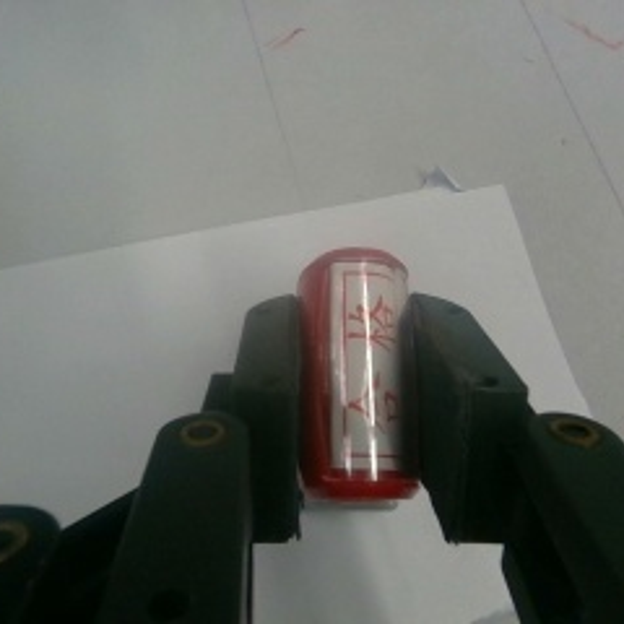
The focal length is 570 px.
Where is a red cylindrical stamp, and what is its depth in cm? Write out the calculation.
Pixel: (352, 287)
Edge pixels: (356, 248), (360, 500)
Span in pixels = sqrt((360 - 356)^2 + (500 - 248)^2) = 252 px
True span ≈ 4.1 cm
Depth = focal length * true span / span in pixels = 570 * 4.1 / 252 = 9.3 cm
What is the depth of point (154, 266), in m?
0.14
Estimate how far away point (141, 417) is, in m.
0.13
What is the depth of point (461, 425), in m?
0.07
